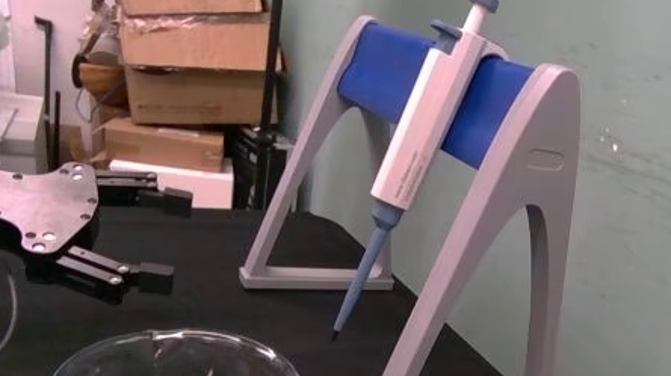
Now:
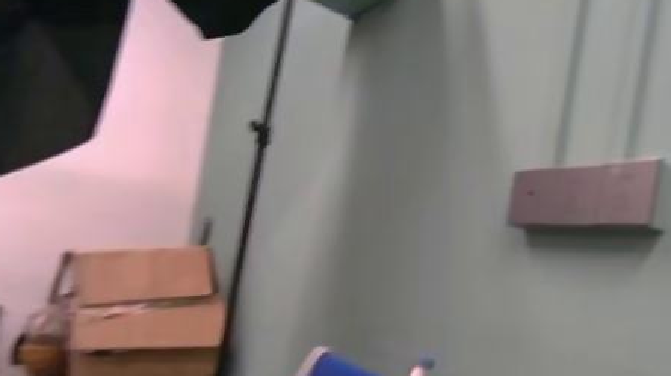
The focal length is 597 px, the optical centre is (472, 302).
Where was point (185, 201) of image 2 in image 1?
out of view
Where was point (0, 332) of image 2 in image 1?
[57, 51]
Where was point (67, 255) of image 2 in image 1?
out of view
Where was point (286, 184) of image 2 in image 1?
out of view
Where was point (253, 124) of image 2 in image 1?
out of view
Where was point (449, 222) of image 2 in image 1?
out of view
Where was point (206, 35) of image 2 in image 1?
out of view
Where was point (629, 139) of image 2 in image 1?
out of view
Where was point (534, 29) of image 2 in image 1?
out of view
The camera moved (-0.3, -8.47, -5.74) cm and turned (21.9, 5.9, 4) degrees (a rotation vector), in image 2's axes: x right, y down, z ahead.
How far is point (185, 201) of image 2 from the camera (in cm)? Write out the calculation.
Same point in image 1: out of view, so can't triangulate
Depth by eye ≈ 254.4 cm
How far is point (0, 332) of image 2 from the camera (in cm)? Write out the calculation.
Same point in image 1: (57, 51)
Lens distortion: too large to triangulate
Depth by eye ≈ 225.2 cm
